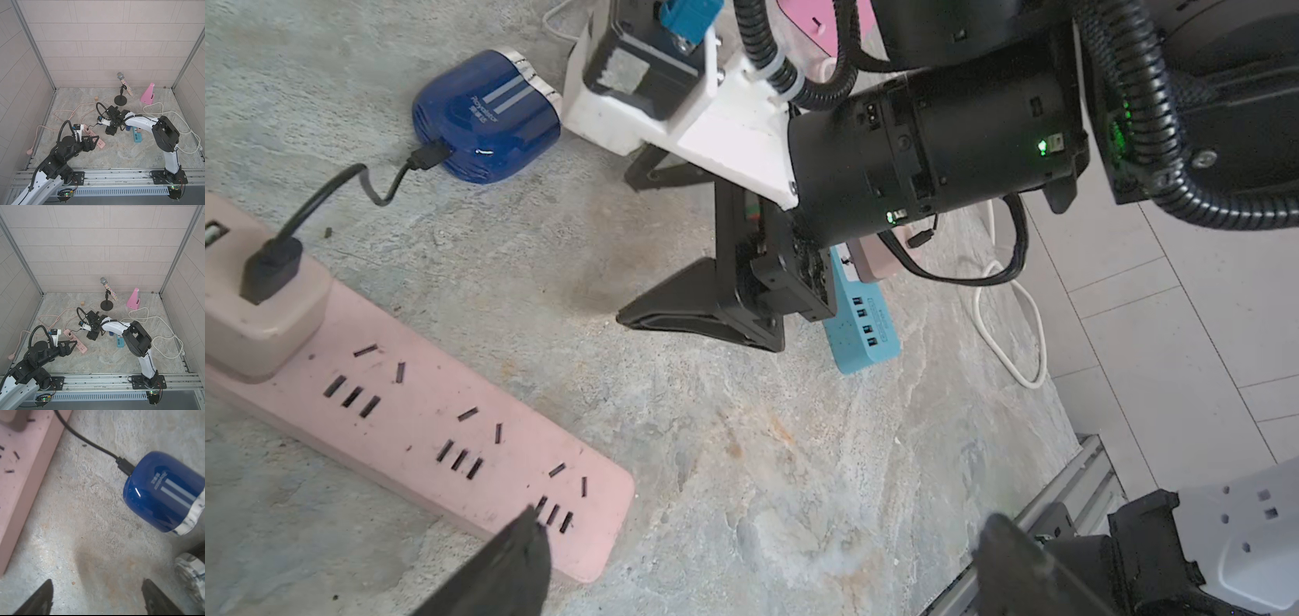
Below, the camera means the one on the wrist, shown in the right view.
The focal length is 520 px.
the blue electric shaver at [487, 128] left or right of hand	left
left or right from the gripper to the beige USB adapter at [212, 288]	left
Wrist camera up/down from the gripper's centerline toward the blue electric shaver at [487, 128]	up
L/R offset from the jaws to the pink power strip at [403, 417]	left 138 mm
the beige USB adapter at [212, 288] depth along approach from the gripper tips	73 mm
